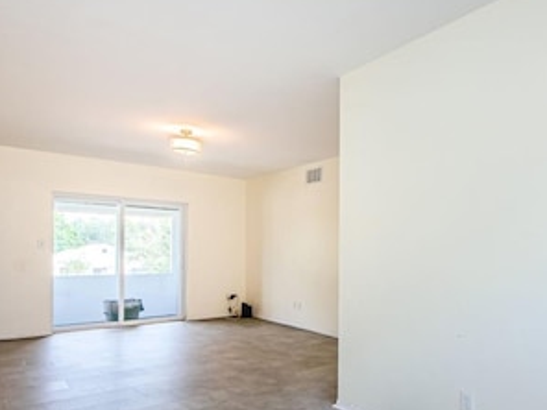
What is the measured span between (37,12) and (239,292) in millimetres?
6005

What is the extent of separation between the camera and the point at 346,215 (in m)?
3.28

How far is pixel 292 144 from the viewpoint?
5.83 meters

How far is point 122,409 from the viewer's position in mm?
3481

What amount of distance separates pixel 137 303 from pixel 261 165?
3.00 meters

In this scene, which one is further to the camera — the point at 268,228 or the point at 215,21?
the point at 268,228

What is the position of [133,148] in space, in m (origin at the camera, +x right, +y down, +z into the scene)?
(-1.69, -0.67, 6.58)

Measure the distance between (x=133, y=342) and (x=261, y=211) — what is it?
3072 mm

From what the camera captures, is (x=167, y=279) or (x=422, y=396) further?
(x=167, y=279)

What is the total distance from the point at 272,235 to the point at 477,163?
5.66 m

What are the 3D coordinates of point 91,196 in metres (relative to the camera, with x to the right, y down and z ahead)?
(-2.51, -0.03, 7.42)

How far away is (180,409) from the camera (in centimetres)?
339

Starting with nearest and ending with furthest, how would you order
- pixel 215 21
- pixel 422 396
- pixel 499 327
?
1. pixel 499 327
2. pixel 422 396
3. pixel 215 21

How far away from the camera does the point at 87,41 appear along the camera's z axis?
3419mm

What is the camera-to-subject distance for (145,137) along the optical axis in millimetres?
5911

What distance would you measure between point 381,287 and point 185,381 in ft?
7.27

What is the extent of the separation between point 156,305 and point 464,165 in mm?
6527

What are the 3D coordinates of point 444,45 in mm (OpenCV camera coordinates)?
(1025, -933, 2581)

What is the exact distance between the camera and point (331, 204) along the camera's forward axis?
643cm

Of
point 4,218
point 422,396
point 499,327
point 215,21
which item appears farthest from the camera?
point 4,218

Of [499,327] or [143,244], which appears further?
[143,244]

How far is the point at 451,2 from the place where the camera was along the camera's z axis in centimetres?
238

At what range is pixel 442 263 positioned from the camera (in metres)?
2.42
